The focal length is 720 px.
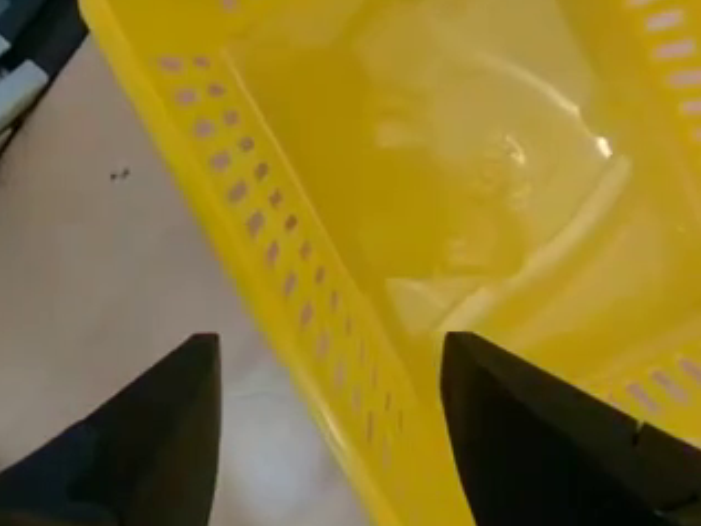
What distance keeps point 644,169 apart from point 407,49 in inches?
2.58

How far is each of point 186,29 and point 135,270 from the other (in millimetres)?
66

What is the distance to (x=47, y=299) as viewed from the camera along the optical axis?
0.601 ft

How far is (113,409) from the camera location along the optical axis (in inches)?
2.95

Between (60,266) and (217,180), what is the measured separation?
0.261 ft

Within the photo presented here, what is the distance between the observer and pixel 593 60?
0.180m

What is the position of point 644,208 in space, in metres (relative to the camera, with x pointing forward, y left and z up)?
(0.189, -0.072, 0.014)

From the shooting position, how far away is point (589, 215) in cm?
18.9

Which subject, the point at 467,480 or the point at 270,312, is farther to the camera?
the point at 270,312

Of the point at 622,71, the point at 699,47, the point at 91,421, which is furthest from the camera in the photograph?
the point at 622,71

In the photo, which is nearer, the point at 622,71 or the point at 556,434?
the point at 556,434

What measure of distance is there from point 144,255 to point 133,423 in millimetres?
117

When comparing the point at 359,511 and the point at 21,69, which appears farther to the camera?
the point at 359,511

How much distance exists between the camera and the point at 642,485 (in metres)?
0.066

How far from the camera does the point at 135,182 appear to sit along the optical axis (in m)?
0.179

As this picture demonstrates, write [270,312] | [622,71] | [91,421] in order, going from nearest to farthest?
[91,421], [270,312], [622,71]

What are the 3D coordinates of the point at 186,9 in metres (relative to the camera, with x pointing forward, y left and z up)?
(0.147, 0.035, 0.054)

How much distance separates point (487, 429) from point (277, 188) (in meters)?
0.087

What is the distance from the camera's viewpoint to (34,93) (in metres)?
0.168

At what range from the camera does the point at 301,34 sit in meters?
0.174

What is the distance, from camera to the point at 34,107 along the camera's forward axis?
17.4cm

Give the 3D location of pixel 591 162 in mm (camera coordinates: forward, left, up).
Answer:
(186, -59, 25)

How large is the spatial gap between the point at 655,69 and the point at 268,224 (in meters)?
0.101
